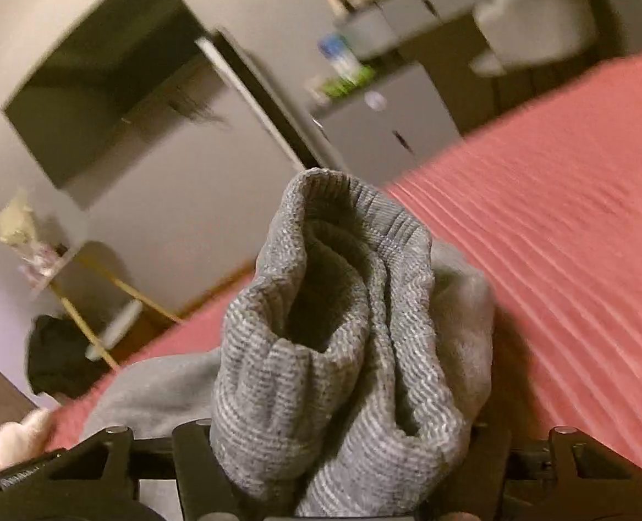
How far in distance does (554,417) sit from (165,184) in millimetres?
1869

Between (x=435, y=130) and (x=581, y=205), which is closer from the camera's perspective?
(x=581, y=205)

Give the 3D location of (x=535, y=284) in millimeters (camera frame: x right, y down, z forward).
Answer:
(145, 14, 254)

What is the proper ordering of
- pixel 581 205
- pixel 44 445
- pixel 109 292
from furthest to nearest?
pixel 109 292
pixel 44 445
pixel 581 205

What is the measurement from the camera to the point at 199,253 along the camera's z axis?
1928mm

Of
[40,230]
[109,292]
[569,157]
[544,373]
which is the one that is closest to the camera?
[544,373]

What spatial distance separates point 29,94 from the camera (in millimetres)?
1423

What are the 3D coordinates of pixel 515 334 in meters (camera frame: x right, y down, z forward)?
(0.120, 0.044, 0.233)

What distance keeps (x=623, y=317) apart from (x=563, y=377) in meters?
0.054

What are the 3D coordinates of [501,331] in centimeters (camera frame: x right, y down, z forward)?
(11.4, 4.3, 24.2)

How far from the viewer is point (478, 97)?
4.363 feet

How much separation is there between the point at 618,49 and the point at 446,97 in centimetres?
73.5

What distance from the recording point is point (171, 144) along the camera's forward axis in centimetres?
172.3

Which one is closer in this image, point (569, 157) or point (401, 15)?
point (569, 157)

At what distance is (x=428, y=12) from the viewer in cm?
116.3

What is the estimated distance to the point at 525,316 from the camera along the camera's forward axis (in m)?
0.238

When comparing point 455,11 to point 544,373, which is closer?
point 544,373

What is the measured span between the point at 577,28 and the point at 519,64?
0.821ft

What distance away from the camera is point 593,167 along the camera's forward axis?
31.0 cm

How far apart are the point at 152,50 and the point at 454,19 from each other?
1.170 metres

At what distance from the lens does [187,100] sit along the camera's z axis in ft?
5.416

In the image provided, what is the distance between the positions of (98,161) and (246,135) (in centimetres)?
71.8

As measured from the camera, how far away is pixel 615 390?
0.163 metres
